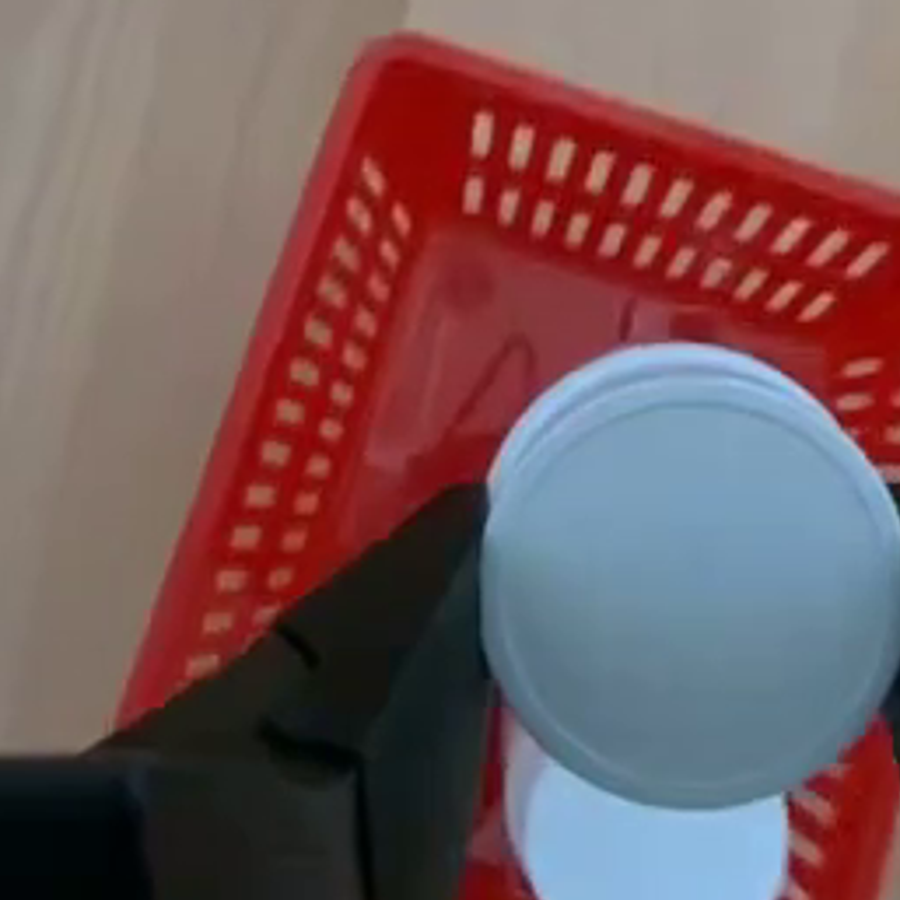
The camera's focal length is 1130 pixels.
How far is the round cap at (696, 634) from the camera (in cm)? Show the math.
Physical size ≈ 3.7 cm
Edges: (696, 348), (696, 807)
Size in the image = 807 - 348 = 459 px
Depth = focal length · physical size / size in the image = 1130 · 3.7 / 459 = 9.1 cm
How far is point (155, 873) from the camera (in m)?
0.037
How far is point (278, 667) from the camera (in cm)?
6.8
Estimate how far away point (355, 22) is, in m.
0.237
